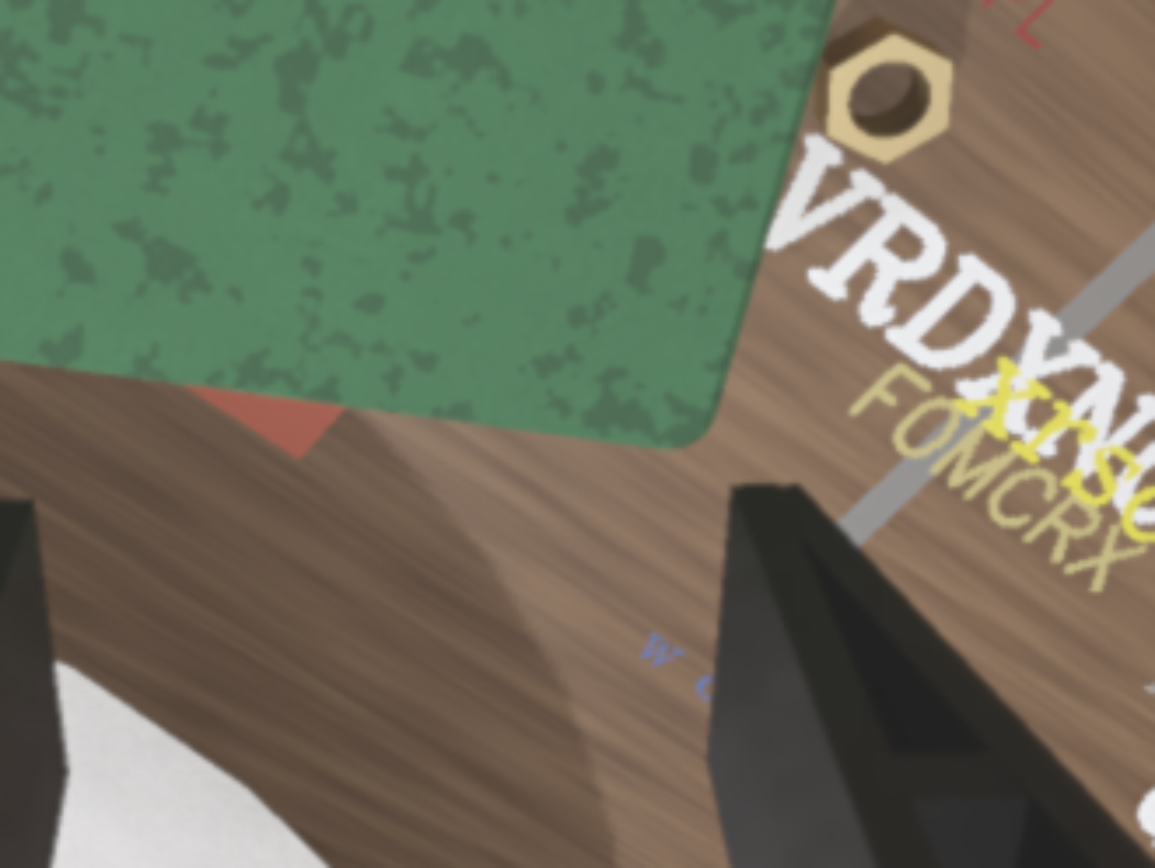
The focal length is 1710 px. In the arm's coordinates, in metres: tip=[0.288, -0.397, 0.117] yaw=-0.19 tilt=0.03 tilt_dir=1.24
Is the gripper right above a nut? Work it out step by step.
Nut: at (904, 117)
Spot straight below the gripper: (375, 264)
Error right in the picture ≈ 0.044 m
Error up in the picture ≈ 0.001 m
Picture right, in the arm's axes = (cos(yaw), sin(yaw)) = (cos(-0.19), sin(-0.19)) = (0.982, -0.189)
Picture up, in the arm's axes = (-sin(yaw), cos(yaw)) = (0.189, 0.982)
Move = error right · picture right + error up · picture up = 0.044 · (0.982, -0.189) + 0.001 · (0.189, 0.982) = (0.043, -0.007) m
Target = tip + move = (0.288, -0.397) + (0.043, -0.007) = (0.331, -0.404) m
Distance to move = √(0.043² + (-0.007)²) = 0.044 m
Lined up (within 0.02 m)? 0.044 ≥ 0.02, so no
